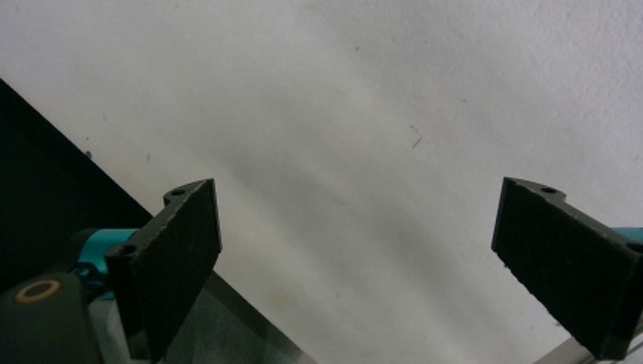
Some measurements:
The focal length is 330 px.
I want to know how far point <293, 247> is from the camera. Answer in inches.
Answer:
5.5 in.
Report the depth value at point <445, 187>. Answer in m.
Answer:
0.131 m.
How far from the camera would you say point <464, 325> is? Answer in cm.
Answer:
13.9 cm.
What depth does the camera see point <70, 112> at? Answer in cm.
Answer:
13.7 cm.
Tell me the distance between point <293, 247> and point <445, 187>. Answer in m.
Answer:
0.067 m.
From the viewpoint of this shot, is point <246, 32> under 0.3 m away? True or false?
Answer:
True.
